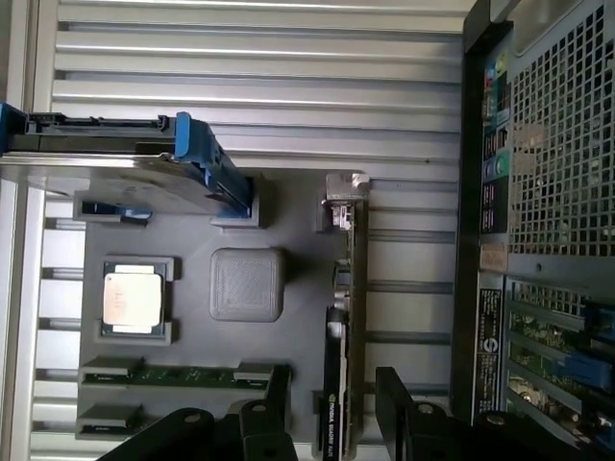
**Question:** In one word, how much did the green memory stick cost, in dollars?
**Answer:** Unknown

**Question:** I need to know: is the gpu @ x=353, y=317 nearer the camera than point x=183, y=252 is?
**Answer:** yes

**Question:** Camera-to-grey holder tray @ x=191, y=231 range (cm)?
**Answer:** 28.4cm

**Question:** distance camera the square CPU chip @ x=134, y=297
[cm]
**Answer:** 26.8cm

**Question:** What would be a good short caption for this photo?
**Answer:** Computer parts beneath a robot gripper

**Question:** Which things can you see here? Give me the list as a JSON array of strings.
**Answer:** ["square processor chip", "green memory stick", "circuit board standing on edge", "blue and black drive caddy", "grey holder tray", "computer case with perforated metal panel", "slatted metal surface", "black gripper fingers"]

**Question:** Say the depth of point x=53, y=382. [cm]
**Answer:** 29.1cm

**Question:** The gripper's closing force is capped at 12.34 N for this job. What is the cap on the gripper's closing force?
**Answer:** The closing force is capped at 12.34 N.

